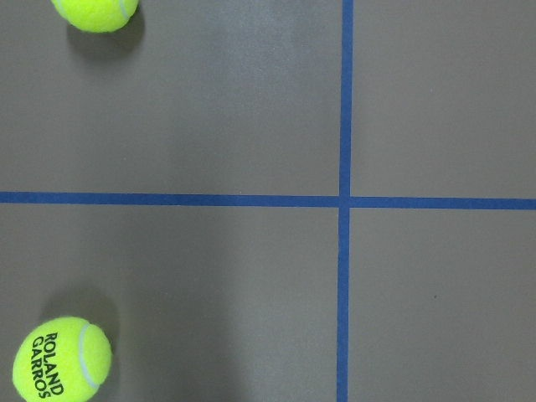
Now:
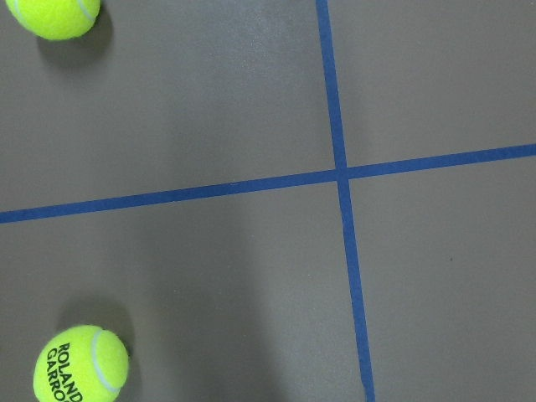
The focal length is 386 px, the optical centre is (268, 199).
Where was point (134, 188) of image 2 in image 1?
[141, 187]
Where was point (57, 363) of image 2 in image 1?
[42, 351]
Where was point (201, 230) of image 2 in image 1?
[201, 237]
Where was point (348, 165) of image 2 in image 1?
[351, 194]
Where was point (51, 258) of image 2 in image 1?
[46, 244]
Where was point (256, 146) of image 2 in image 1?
[267, 163]
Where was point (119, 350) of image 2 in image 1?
[104, 346]
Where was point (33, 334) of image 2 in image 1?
[14, 319]
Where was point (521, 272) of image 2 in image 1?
[498, 318]
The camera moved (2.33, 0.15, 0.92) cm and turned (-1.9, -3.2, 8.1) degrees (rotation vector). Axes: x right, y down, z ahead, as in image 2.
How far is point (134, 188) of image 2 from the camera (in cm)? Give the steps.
In image 1: (141, 187)
Lens distortion: small
Corrected for the turn = (141, 187) rotated by (1.9, 3.2, -8.1) degrees = (163, 191)
Parallax in x = 163 - 134 = 29 px
Pixels from centre = 163 - 268 = -105 px
Depth = (focal length * move right - pixels from centre * move ahead) / parallax = (386 * 2.33 - (-105) * 0.92) / 29 = (899.38 - (-96.6)) / 29 = 995.98 / 29 = 34.3 cm
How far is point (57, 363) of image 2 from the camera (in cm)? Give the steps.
In image 1: (42, 351)
Lens distortion: small
Corrected for the turn = (42, 351) rotated by (1.9, 3.2, -8.1) degrees = (94, 360)
Parallax in x = 94 - 57 = 37 px
Pixels from centre = 94 - 268 = -174 px
Depth = (focal length * move right - pixels from centre * move ahead) / parallax = (386 * 2.33 - (-174) * 0.92) / 37 = (899.38 - (-160.08)) / 37 = 1059.46 / 37 = 28.6 cm
